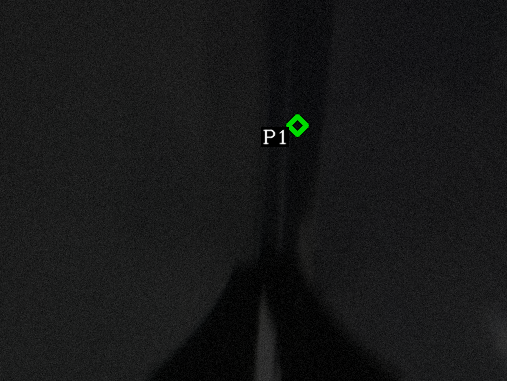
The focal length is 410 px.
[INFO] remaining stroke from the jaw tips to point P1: 0.9 cm.
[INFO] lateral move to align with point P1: Right 0.7 cm.
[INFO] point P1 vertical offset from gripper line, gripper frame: Up 5.2 cm.
